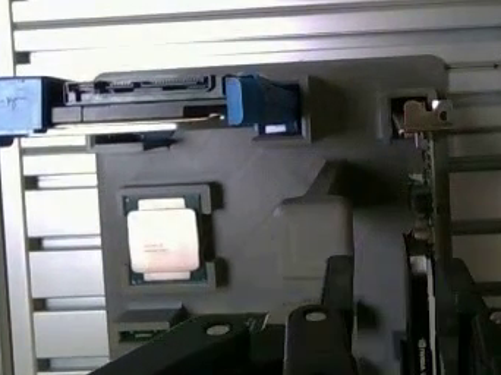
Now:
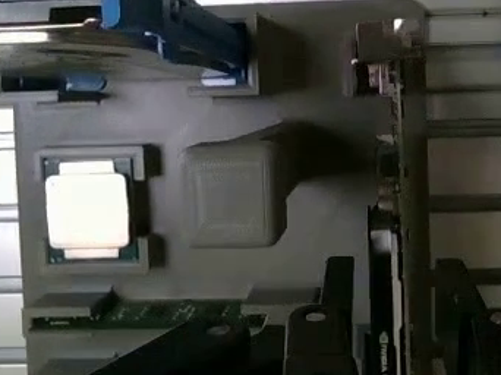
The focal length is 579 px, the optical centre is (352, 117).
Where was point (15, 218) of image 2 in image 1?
[97, 246]
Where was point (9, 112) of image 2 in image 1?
[91, 156]
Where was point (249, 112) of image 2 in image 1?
[300, 156]
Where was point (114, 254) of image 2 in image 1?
[187, 276]
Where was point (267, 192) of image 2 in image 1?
[343, 237]
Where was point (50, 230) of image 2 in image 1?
[132, 257]
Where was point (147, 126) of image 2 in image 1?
[211, 167]
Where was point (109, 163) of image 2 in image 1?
[180, 200]
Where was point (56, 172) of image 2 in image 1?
[135, 208]
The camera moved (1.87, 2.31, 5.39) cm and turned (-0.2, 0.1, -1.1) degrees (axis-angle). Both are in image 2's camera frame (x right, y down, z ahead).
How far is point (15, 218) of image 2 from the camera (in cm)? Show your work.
Same point in image 1: (97, 246)
Lens distortion: small
Without the rotation = (97, 246) rotated by (0.2, -0.1, 1.1) degrees = (94, 239)
Shift in x = 94 − 15 = 79 px
Pixels from centre = 94 − 352 = -258 px
Depth = (focal length × move right − pixels from centre × move ahead) ÷ shift = (579 × 1.87 − (-258) × 5.39) ÷ 79 = (1082.73 − (-1390.62)) ÷ 79 = 2473.35 ÷ 79 = 31.3 cm
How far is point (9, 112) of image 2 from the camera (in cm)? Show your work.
Same point in image 1: (91, 156)
Lens distortion: small
Without the rotation = (91, 156) rotated by (0.2, -0.1, 1.1) degrees = (89, 149)
Shift in x = 89 − 9 = 80 px
Pixels from centre = 89 − 352 = -263 px
Depth = (focal length × move right − pixels from centre × move ahead) ÷ shift = (579 × 1.87 − (-263) × 5.39) ÷ 80 = (1082.73 − (-1417.57)) ÷ 80 = 2500.3 ÷ 80 = 31.3 cm
